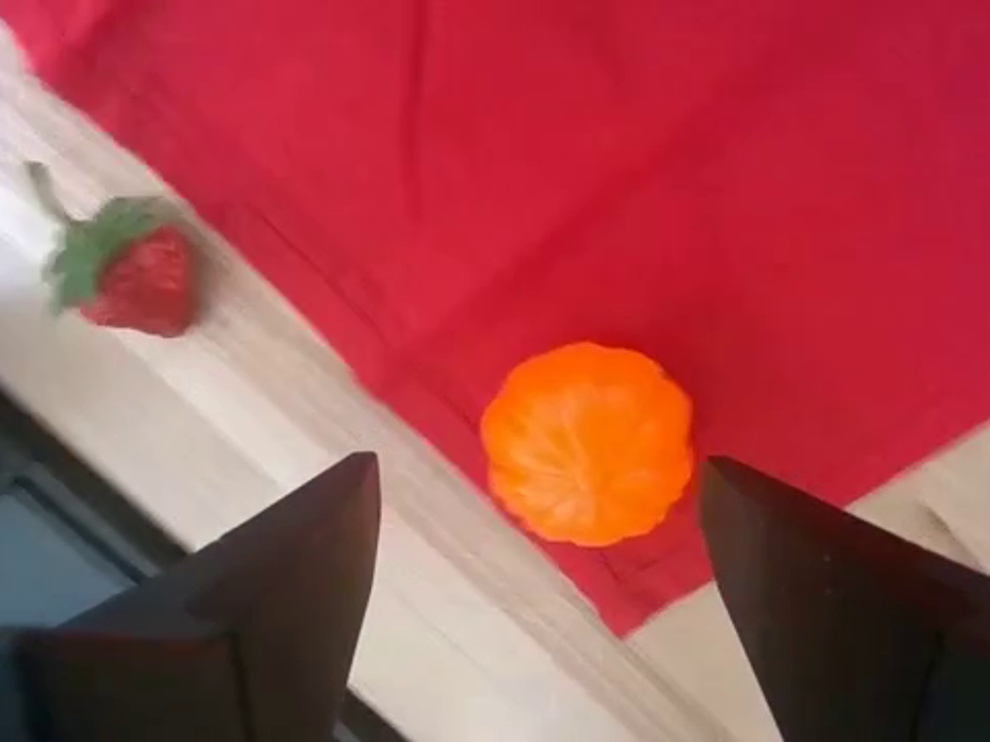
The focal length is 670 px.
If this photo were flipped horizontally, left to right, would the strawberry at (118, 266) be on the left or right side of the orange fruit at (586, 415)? right
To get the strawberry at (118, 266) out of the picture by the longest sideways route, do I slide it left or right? right
